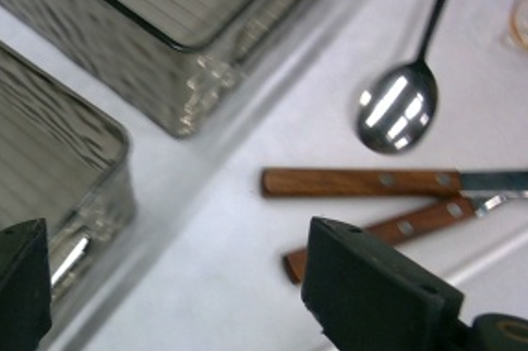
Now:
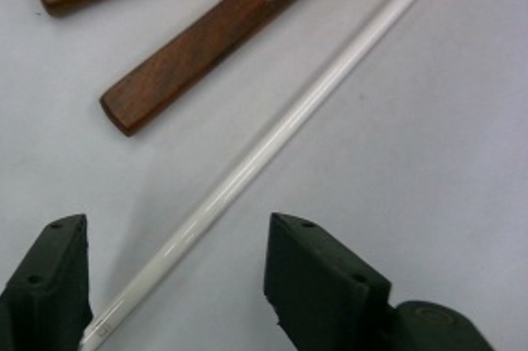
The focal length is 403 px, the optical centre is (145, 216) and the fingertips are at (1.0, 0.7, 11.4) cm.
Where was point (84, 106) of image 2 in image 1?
[266, 255]
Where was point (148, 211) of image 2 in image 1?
[293, 339]
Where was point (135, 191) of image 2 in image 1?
[287, 321]
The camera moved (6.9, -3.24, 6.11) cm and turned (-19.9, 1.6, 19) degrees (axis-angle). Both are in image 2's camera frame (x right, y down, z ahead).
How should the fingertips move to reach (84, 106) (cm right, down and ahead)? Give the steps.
In image 1: (266, 255)
Lens distortion: small
Without the rotation = (266, 255) rotated by (19.9, -1.6, -19) degrees = (242, 74)
Shift in x = 242 − 84 = 158 px
Pixels from centre = 242 − 145 = 97 px
Depth = (focal length × move right − pixels from centre × move ahead) / shift = (403 × 6.9 − 97 × 6.11) / 158 = (2780.7 − 592.67) / 158 = 2188.03 / 158 = 13.8 cm
Right of the camera = (x − centre x) × depth / focal length = (84 − 145) × 13.8 / 403 = -2.1 cm
Down from the camera = (y − centre y) × depth / focal length = (106 − 216) × 13.8 / 403 = -3.8 cm
From the fingertips = (right, down, depth) − fingertips = (-2.1, -3.8, 13.8) − (1.0, 0.7, 11.4) = (-3.1, -4.5, 2.4) cm
Would the fingertips close on that exact spot? no
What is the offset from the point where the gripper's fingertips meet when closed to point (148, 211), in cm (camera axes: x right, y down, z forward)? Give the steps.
In image 1: (293, 339)
Lens distortion: small
Without the rotation = (293, 339) rotated by (19.9, -1.6, -19) degrees = (285, 147)
Shift in x = 285 − 148 = 137 px
Pixels from centre = 285 − 145 = 140 px
Depth = (focal length × move right − pixels from centre × move ahead) / shift = (403 × 6.9 − 140 × 6.11) / 137 = (2780.7 − 855.4) / 137 = 1925.3 / 137 = 14.1 cm
Right of the camera = (x − centre x) × depth / focal length = (148 − 145) × 14.1 / 403 = 0.1 cm
Down from the camera = (y − centre y) × depth / focal length = (211 − 216) × 14.1 / 403 = -0.2 cm
From the fingertips = (right, down, depth) − fingertips = (0.1, -0.2, 14.1) − (1.0, 0.7, 11.4) = (-0.9, -0.9, 2.7) cm
Would the fingertips close on that exact spot? no
